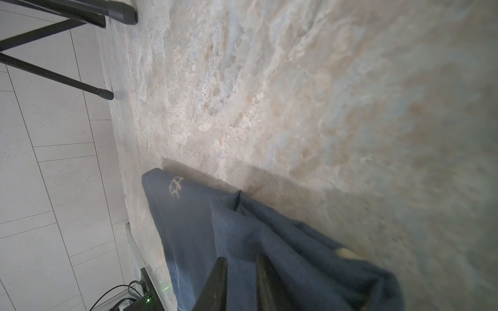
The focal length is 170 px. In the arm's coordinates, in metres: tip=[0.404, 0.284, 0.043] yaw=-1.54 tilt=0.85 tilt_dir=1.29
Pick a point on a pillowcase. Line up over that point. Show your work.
Pillowcase: pixel (188, 228)
Spot straight below the gripper: (253, 254)
Error right in the image: about -0.098 m
Error up in the image: about -0.034 m (as if seen from straight overhead; perspective puts the point's pixel above the landing spot)
Image right, in the arm's axes = (cos(yaw), sin(yaw)) = (cos(-1.54), sin(-1.54)) = (0.031, -1.000)
Image up, in the arm's axes = (-sin(yaw), cos(yaw)) = (1.000, 0.031)
Move = error right * image right + error up * image up = -0.098 * (0.031, -1.000) + (-0.034) * (1.000, 0.031) = (-0.037, 0.097) m
Target = tip + move = (0.404, 0.284) + (-0.037, 0.097) = (0.367, 0.381) m
Distance to move = sqrt((-0.037)^2 + 0.097^2) = 0.104 m
Already lined up (within 0.02 m)? 0.104 >= 0.02, so no
